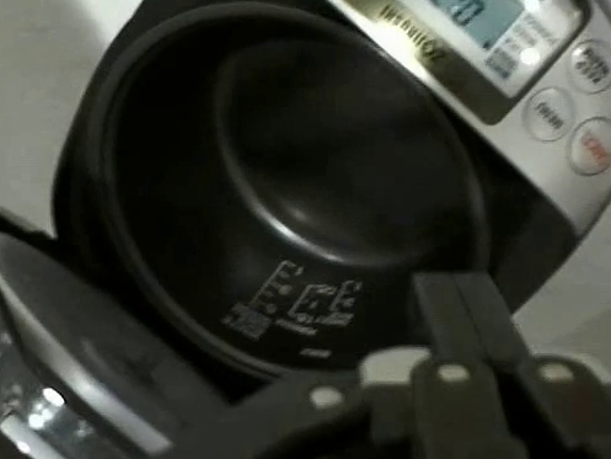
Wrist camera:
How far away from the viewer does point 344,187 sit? Relative to the camera, point 344,187 sits at a depth of 43.5 cm.
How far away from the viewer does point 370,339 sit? Relative to the camera, point 370,339 sits at a depth of 43.4 cm.
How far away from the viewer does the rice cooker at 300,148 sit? Relative to the camera, the rice cooker at 300,148 sits at a depth of 43.3 cm.
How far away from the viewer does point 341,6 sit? Relative to the camera, point 341,6 sits at a depth of 35.2 cm.
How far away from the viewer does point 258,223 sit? Relative to the camera, point 258,223 sits at a depth of 45.1 cm.
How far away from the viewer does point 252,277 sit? Relative to the camera, point 252,277 sits at a depth of 44.9 cm.
